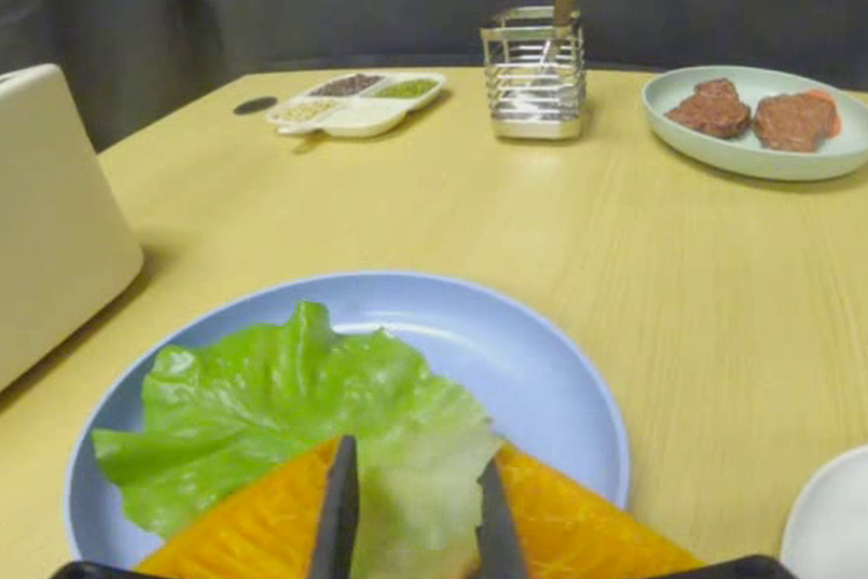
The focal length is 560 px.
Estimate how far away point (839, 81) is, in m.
0.557
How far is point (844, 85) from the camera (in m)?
0.555
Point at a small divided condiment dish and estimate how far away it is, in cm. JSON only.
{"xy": [358, 100], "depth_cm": 54.1}
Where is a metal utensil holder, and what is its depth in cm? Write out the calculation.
Position in the image: (533, 74)
Edge pixels: (485, 73), (585, 73)
Apparent size = 585 − 485 = 100 px
Physical size ≈ 8.0 cm
Distance = focal length × physical size / apparent size = 560 × 8.0 / 100 = 44.8 cm
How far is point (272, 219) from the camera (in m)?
0.391
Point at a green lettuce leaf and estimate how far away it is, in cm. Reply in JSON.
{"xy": [277, 413], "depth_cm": 17.8}
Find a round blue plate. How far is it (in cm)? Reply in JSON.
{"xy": [535, 370], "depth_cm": 20.8}
